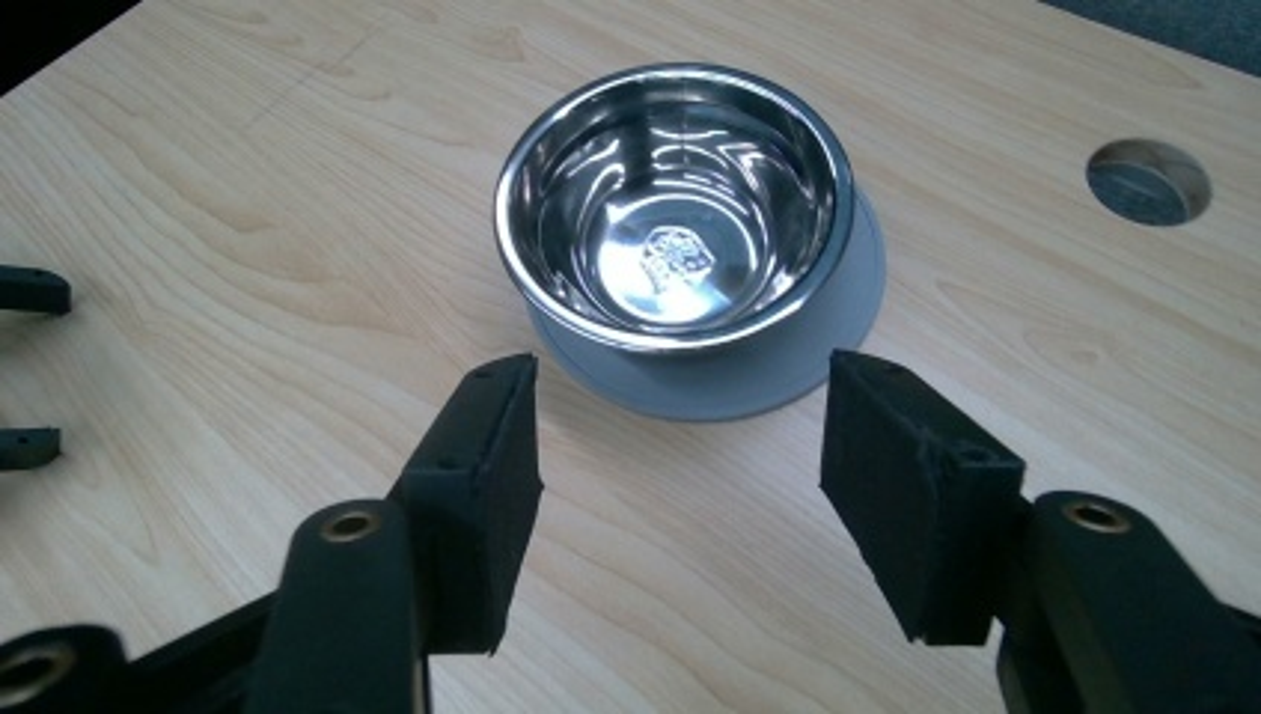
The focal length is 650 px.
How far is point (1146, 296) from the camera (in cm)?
26.4
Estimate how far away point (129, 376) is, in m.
0.297
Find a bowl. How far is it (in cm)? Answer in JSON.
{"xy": [676, 188], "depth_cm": 30.0}
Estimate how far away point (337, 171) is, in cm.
33.7
